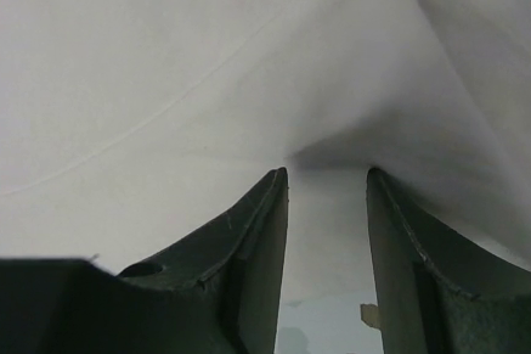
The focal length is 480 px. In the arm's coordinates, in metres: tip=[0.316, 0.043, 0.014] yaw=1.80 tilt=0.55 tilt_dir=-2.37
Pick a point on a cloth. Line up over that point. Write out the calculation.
Cloth: at (182, 10)
Going straight down, the gripper lands at: (338, 164)
Error right in the image ~ -0.049 m
Error up in the image ~ 0.049 m
Image right, in the arm's axes = (cos(yaw), sin(yaw)) = (cos(1.80), sin(1.80)) = (-0.227, 0.974)
Image up, in the arm's axes = (-sin(yaw), cos(yaw)) = (-0.974, -0.227)
Move = error right * image right + error up * image up = -0.049 * (-0.227, 0.974) + 0.049 * (-0.974, -0.227) = (-0.037, -0.059) m
Target = tip + move = (0.316, 0.043) + (-0.037, -0.059) = (0.279, -0.016) m
Length of the move = sqrt((-0.037)**2 + (-0.059)**2) = 0.070 m
Lined up to begin with (within 0.02 m)? 0.070 >= 0.02, so no
